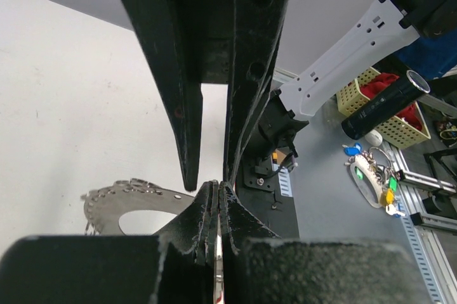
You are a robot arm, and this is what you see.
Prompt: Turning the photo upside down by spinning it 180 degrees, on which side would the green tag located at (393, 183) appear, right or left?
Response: left

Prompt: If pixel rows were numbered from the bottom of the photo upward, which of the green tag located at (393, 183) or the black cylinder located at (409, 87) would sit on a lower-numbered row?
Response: the green tag

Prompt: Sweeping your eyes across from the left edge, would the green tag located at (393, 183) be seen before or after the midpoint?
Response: after

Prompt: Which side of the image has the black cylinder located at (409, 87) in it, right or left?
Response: right

